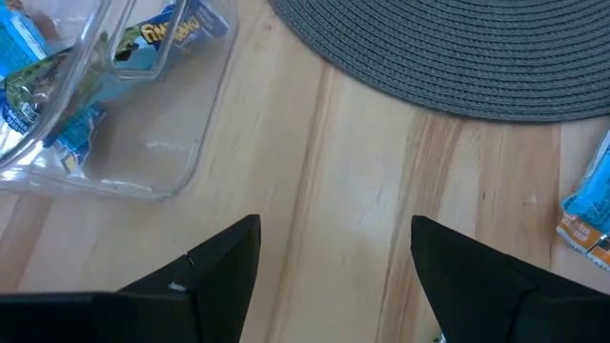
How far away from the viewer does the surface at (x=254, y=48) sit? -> Around 19.9 cm
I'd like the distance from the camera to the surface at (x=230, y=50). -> Around 19.9 cm
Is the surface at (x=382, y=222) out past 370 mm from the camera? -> No
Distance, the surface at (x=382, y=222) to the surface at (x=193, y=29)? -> Around 16.2 cm
